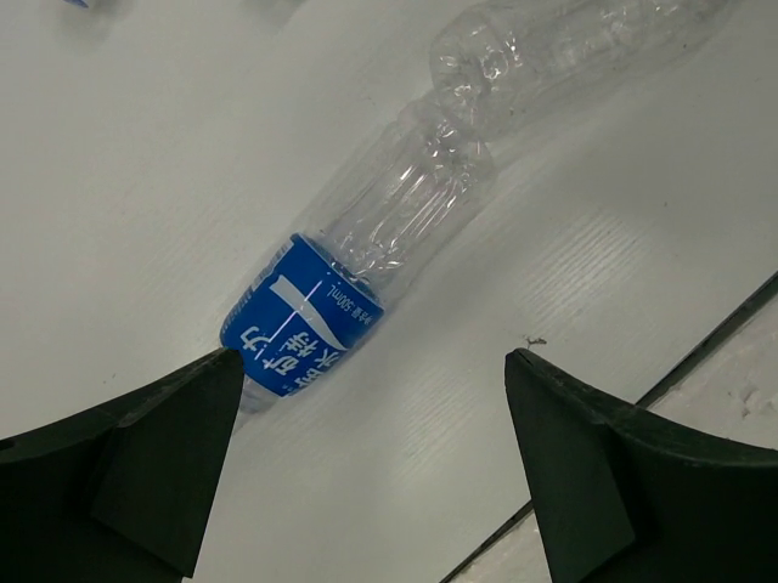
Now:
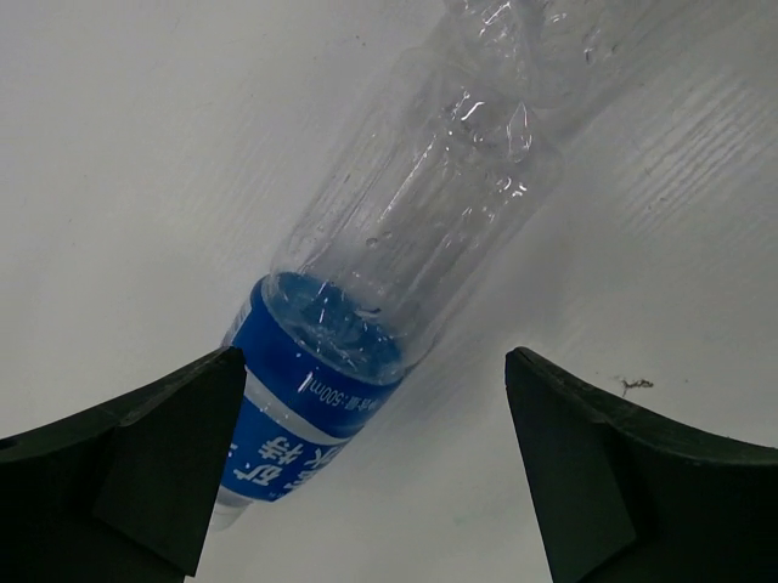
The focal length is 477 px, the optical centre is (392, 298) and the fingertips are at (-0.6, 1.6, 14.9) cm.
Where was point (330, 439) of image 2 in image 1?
[336, 342]
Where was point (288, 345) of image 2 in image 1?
[322, 265]
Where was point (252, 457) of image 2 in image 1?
[280, 348]
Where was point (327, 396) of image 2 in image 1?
[342, 302]
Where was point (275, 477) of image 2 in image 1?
[291, 369]
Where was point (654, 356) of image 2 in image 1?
[547, 322]
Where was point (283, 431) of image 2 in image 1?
[307, 328]
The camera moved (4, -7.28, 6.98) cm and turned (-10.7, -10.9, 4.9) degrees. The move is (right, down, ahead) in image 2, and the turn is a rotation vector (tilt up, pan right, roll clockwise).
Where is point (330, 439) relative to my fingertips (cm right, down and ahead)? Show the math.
In image 1: (336, 342)
Lens distortion: small
With the camera's turn undone = (336, 342) rotated by (10.7, 10.9, -4.9) degrees = (427, 253)
Shift in y = 253 - 439 = -186 px
Pixels from centre = 253 - 298 = -45 px
Depth = (focal length × move down - pixels from centre × move ahead) / shift = (477 × (-7.28) - (-45) × 6.98) / (-186) = (-3472.56 - (-314.1)) / (-186) = -3158.46 / (-186) = 17.0 cm
Right of the camera = (x - centre x) × depth / focal length = (330 - 392) × 17.0 / 477 = -2.2 cm
Down from the camera = (y - centre y) × depth / focal length = (439 - 298) × 17.0 / 477 = 5.0 cm
From the fingertips = (right, down, depth) - fingertips = (-2.2, 5.0, 17.0) - (-0.6, 1.6, 14.9) = (-1.6, 3.4, 2.1) cm
If I closed now, would that point be between the fingertips? no
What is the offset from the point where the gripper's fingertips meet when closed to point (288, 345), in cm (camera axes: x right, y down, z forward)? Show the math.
In image 1: (322, 265)
Lens distortion: small
With the camera's turn undone = (322, 265) rotated by (10.7, 10.9, -4.9) degrees = (406, 176)
Shift in y = 176 - 345 = -169 px
Pixels from centre = 176 - 298 = -122 px
Depth = (focal length × move down - pixels from centre × move ahead) / shift = (477 × (-7.28) - (-122) × 6.98) / (-169) = (-3472.56 - (-851.56)) / (-169) = -2621 / (-169) = 15.5 cm
Right of the camera = (x - centre x) × depth / focal length = (288 - 392) × 15.5 / 477 = -3.4 cm
Down from the camera = (y - centre y) × depth / focal length = (345 - 298) × 15.5 / 477 = 1.5 cm
From the fingertips = (right, down, depth) - fingertips = (-3.4, 1.5, 15.5) - (-0.6, 1.6, 14.9) = (-2.8, -0.1, 0.6) cm
If I closed now, would that point be between the fingertips? maybe
